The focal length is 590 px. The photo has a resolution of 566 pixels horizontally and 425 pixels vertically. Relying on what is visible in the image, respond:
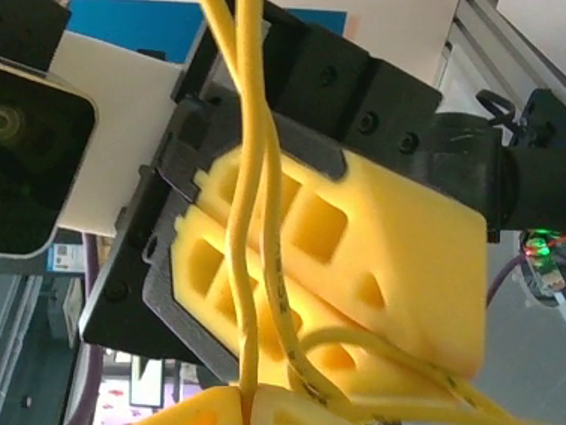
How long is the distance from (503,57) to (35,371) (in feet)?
17.463

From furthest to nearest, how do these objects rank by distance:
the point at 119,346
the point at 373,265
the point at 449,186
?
the point at 449,186 → the point at 119,346 → the point at 373,265

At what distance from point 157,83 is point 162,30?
0.556 m

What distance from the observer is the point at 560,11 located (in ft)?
1.591

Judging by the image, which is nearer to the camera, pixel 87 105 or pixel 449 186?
pixel 87 105

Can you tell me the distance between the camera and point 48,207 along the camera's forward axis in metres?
0.133

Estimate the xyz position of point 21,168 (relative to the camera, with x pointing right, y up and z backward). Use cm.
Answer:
(-5.8, 1.0, -12.5)

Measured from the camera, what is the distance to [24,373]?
5018mm

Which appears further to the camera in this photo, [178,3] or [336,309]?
[178,3]

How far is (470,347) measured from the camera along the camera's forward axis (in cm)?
9.7

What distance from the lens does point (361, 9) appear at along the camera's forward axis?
2.195 feet

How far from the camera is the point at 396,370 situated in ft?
0.317

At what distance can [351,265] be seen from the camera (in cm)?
10.3

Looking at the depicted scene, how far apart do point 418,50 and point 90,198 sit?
24.67 inches

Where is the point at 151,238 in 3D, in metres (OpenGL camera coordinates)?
(-0.033, -0.007, -0.146)

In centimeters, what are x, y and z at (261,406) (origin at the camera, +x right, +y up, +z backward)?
(-0.3, -2.7, -8.2)

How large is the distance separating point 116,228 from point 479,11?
0.570 meters

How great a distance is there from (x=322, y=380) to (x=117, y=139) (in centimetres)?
8.5

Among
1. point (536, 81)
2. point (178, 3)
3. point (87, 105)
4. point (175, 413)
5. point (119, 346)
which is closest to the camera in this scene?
point (175, 413)

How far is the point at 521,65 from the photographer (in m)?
0.541

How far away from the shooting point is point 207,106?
0.139 m

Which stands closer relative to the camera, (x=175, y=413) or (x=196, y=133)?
(x=175, y=413)

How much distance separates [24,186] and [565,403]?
17.88 inches
